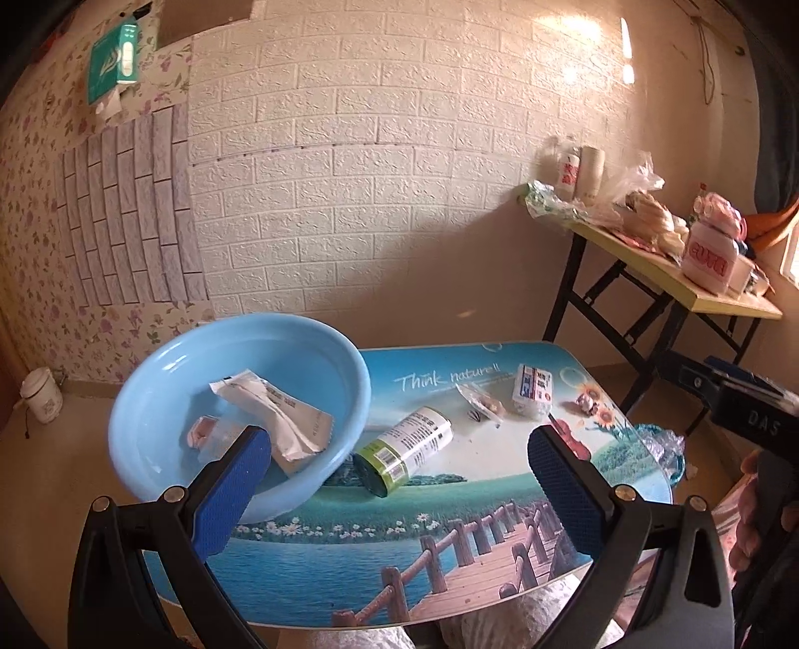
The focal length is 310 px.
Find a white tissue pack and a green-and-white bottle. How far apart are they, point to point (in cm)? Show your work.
White tissue pack: at (533, 390), depth ≈ 35.1 cm
Green-and-white bottle: at (405, 450), depth ≈ 25.2 cm
Offset across the image ≈ 16.4 cm
Depth offset = 35.1 - 25.2 = 9.9 cm
Straight-line distance = √(offset across the image² + depth offset²) = √(16.4² + 9.9²) = 19.2 cm
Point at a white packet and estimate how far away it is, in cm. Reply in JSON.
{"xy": [280, 415], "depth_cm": 21.8}
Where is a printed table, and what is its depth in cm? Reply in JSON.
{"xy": [450, 504], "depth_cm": 25.0}
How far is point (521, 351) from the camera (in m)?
0.468
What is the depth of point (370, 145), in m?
0.624
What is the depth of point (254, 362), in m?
0.338
